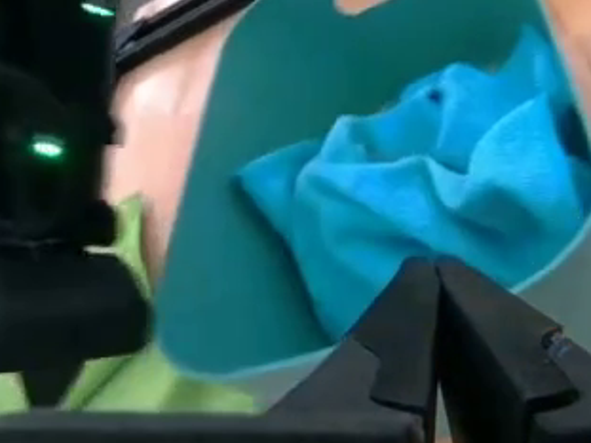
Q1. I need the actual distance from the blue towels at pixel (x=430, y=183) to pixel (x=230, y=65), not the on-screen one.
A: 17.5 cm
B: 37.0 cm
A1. A

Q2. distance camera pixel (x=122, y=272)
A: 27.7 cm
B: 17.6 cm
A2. A

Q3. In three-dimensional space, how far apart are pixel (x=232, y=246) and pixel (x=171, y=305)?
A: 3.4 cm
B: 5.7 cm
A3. B

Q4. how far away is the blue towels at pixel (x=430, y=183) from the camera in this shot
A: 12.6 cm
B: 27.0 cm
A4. B

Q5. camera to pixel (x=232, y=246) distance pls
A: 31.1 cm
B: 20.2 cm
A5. A

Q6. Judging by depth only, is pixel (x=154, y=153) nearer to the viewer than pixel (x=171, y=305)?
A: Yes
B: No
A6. B

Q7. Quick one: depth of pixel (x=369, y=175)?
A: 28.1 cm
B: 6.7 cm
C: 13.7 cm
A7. A

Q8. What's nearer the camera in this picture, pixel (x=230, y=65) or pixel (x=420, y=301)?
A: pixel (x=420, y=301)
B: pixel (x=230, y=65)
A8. A

